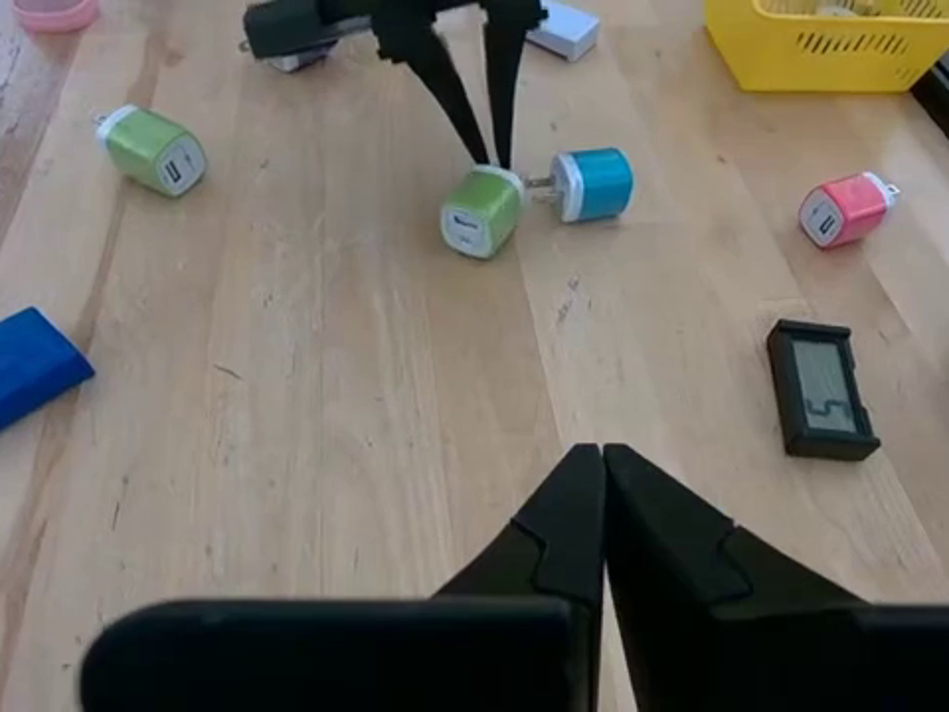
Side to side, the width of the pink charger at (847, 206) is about 3.1 centimetres.
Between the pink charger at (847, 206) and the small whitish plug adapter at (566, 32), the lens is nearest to the pink charger.
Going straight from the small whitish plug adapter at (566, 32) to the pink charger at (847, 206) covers 21.3 centimetres.
